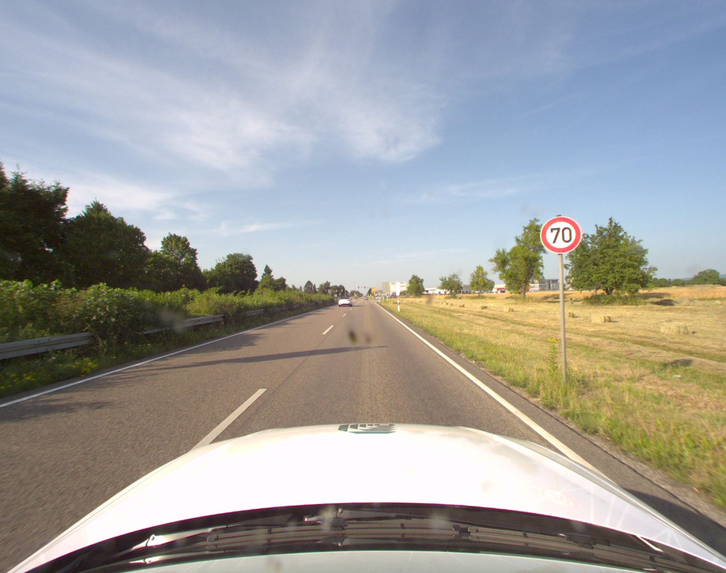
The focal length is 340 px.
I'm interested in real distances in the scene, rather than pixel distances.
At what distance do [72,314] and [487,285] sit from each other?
231ft

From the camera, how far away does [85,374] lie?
6863 mm

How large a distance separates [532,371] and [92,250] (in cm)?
3804

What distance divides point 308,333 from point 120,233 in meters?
30.0

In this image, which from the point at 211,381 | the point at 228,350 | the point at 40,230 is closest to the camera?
the point at 211,381

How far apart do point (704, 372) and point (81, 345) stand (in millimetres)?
14090

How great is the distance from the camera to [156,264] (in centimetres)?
4194

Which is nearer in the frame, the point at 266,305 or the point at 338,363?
the point at 338,363

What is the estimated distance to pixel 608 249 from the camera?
94.1 ft

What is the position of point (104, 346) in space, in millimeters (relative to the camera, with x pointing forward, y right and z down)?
(8419, -6380, 1453)

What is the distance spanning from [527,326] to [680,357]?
10.2m

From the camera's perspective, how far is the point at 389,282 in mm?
68252

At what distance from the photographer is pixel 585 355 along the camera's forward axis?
9.42 metres

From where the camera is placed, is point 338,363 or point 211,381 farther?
point 338,363

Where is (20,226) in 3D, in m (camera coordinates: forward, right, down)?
(26.29, -26.23, -4.51)

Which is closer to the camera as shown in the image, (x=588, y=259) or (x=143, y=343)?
(x=143, y=343)

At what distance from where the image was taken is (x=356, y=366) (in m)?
7.39

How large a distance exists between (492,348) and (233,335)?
954 centimetres

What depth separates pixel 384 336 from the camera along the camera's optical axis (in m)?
12.7

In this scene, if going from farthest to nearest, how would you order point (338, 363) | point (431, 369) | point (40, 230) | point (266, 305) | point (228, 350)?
1. point (40, 230)
2. point (266, 305)
3. point (228, 350)
4. point (338, 363)
5. point (431, 369)

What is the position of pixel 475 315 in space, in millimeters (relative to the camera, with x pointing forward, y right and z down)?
(26969, 8821, 2242)

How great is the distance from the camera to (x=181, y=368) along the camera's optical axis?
7359 millimetres

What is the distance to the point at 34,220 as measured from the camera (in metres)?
29.6
